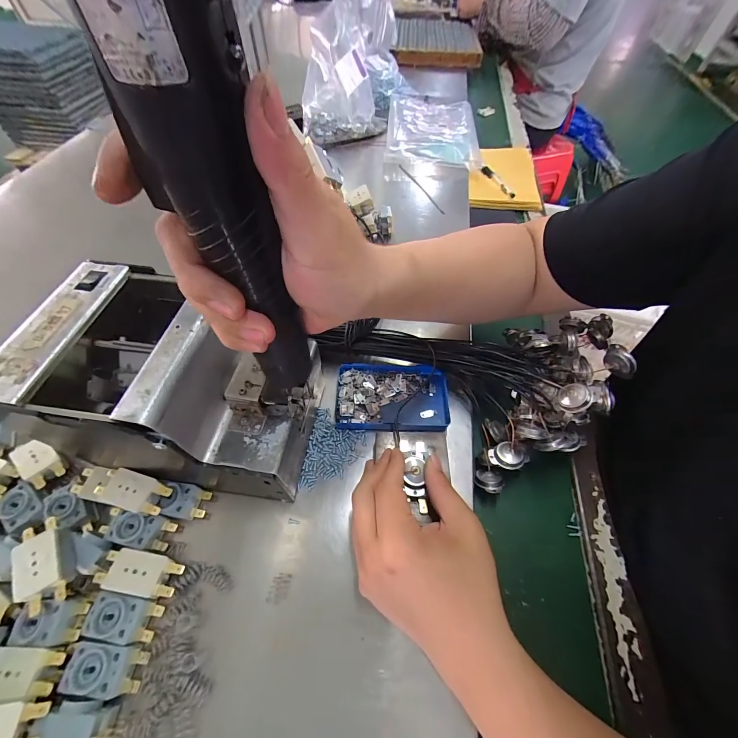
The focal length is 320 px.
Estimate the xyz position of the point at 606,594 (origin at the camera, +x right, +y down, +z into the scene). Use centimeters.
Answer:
(19.7, 18.7, 26.9)

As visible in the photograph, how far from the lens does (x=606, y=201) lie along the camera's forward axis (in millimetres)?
268

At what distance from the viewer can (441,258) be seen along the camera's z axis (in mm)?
236

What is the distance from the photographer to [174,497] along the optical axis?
0.273 m

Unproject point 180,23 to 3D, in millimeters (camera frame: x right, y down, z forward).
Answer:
(-49, -89, 84)

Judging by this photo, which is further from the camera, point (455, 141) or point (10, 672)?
point (455, 141)

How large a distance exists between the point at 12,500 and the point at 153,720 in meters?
0.208

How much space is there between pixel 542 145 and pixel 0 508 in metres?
1.856

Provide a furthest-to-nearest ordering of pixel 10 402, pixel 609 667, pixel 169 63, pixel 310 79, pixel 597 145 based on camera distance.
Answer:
pixel 597 145 → pixel 310 79 → pixel 609 667 → pixel 10 402 → pixel 169 63

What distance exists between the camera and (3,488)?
0.281 m

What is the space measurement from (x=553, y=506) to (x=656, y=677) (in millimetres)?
126

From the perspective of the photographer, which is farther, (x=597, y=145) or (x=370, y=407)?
(x=597, y=145)

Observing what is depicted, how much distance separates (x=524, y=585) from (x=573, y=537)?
0.064 metres

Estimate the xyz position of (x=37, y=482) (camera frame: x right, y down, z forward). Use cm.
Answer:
(-28.7, 9.8, 28.2)

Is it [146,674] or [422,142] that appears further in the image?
[422,142]

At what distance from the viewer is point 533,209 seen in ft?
1.898

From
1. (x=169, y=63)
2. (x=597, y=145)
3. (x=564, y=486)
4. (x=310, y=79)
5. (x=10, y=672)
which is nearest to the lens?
(x=169, y=63)

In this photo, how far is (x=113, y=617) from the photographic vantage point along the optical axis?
0.231 metres

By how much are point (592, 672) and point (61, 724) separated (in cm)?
35.7

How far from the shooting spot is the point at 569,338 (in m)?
0.323

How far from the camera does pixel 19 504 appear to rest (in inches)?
10.71

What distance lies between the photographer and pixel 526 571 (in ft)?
0.930

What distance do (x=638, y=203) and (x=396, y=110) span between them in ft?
2.094
